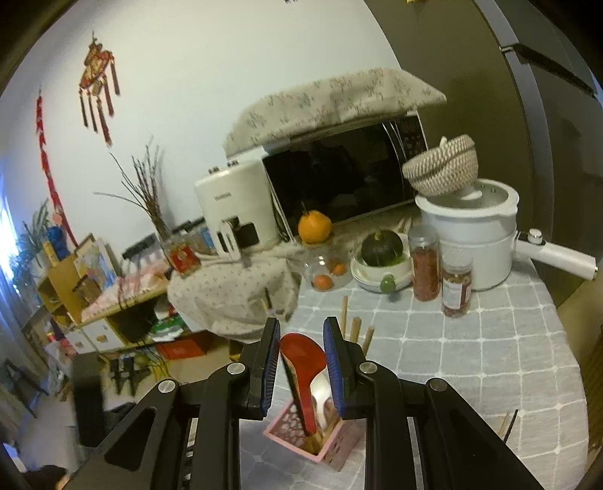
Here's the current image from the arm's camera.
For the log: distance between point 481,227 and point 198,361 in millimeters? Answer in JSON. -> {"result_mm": 1157}
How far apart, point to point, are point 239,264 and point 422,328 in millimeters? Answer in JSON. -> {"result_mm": 551}
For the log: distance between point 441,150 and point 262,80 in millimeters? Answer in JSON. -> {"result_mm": 741}
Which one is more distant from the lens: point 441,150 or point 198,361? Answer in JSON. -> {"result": "point 198,361"}
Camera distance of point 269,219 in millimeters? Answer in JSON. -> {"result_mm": 715}
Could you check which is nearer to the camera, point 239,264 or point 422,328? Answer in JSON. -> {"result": "point 422,328"}
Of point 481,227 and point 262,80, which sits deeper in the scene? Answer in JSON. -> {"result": "point 262,80"}
